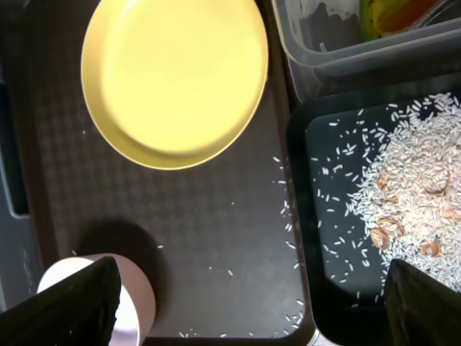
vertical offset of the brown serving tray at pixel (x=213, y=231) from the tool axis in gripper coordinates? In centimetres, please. 10.3 centimetres down.
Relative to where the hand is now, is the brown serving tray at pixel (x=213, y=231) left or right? Left.
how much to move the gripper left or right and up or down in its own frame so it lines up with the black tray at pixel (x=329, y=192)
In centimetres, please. 6.7 centimetres right / 5.4 centimetres down.
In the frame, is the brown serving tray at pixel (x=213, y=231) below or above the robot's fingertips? Above.
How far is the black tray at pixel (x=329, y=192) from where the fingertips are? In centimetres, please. 18.2 centimetres.
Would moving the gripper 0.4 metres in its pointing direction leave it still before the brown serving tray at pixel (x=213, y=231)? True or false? False.
